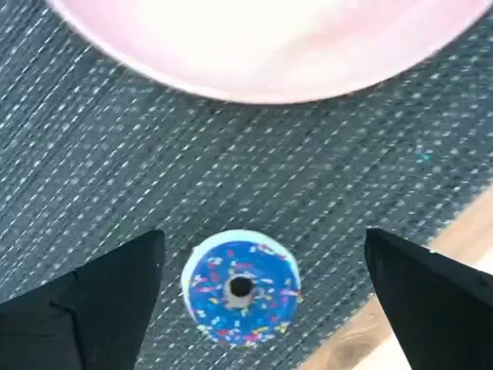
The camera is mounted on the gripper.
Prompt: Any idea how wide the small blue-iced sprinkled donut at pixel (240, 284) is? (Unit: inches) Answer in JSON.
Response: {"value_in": 1.9}

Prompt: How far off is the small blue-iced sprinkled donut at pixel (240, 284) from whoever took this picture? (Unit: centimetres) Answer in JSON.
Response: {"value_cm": 13.7}

